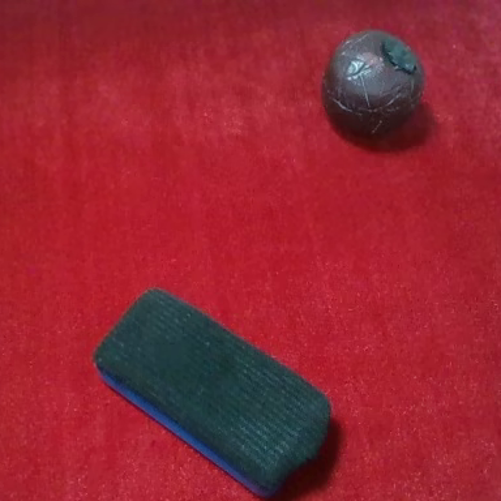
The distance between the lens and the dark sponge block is 37.2 cm.
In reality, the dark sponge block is 5.5 cm wide.
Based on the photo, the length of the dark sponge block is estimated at 11.6 cm.
